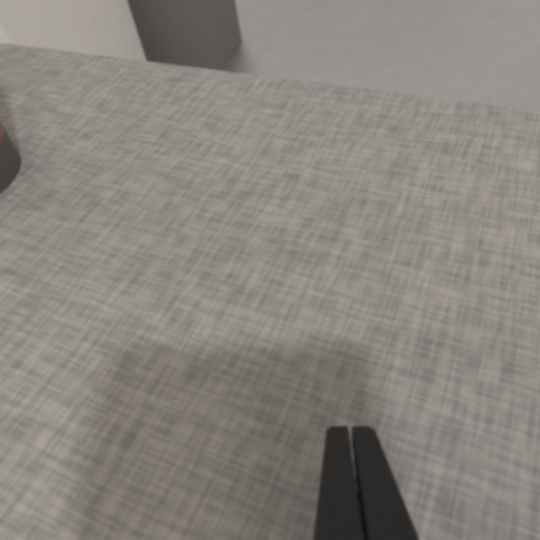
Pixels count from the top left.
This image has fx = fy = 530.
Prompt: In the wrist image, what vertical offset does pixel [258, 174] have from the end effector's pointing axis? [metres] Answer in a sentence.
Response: On the wrist cam picture, pixel [258, 174] is away from where the fingers aim, vertically, by 0.033m up.

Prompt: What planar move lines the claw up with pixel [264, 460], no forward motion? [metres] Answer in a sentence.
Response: For a straight-on approach to pixel [264, 460], shift the end effector 0.019m left and 0.014m down.

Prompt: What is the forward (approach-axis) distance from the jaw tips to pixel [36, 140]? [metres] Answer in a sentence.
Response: To be level with pixel [36, 140], the gripper must still advance 0.139m.

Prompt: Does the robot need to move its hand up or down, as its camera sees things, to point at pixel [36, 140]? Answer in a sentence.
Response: In the camera picture, the vertical way to aim at pixel [36, 140] is up.

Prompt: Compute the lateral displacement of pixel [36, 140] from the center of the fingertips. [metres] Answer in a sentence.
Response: The lateral shift required before the jaws line up with pixel [36, 140] is 0.129m left.

